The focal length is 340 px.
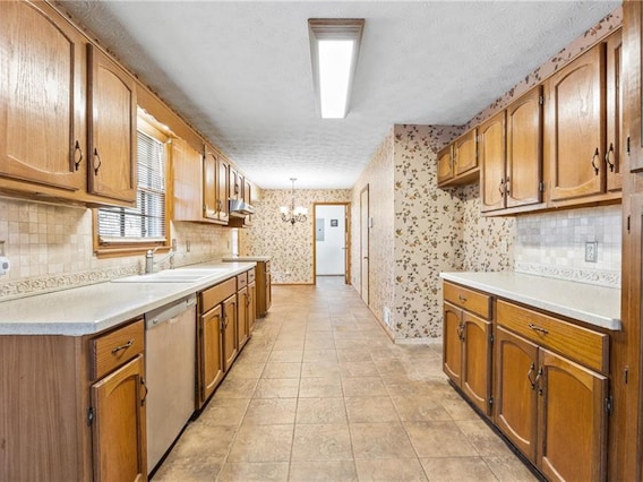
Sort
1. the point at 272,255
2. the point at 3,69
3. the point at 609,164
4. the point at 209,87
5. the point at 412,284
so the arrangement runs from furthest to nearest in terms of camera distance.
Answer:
the point at 272,255 > the point at 412,284 > the point at 209,87 > the point at 609,164 > the point at 3,69

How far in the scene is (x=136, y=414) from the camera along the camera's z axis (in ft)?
4.77

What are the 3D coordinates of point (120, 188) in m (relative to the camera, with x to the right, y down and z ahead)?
(-1.09, -0.29, 1.85)

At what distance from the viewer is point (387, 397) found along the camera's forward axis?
8.04 feet

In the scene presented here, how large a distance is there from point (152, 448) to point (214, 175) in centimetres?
273

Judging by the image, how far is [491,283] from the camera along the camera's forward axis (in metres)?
2.06

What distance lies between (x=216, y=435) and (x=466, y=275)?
198 cm

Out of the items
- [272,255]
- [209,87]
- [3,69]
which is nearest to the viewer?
[3,69]

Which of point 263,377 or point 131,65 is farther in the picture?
point 263,377

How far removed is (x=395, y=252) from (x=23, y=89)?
3182mm

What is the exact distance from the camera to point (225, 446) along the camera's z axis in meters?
1.91

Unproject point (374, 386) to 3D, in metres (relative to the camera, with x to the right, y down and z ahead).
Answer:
(0.42, 1.15, 2.64)

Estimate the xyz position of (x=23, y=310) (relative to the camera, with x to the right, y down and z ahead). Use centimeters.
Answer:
(-115, 27, 132)

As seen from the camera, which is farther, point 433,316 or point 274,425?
point 433,316

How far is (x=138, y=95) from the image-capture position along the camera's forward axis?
2178mm

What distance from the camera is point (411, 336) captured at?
3.69 m

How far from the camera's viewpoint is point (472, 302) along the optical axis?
85.5 inches

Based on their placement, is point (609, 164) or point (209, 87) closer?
point (609, 164)

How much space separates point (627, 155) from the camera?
111cm

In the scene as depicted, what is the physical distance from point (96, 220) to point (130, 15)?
3.88 ft

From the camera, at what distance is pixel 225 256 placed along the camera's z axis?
5216mm

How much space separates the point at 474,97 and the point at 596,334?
235 cm

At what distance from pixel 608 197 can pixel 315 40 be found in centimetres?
175
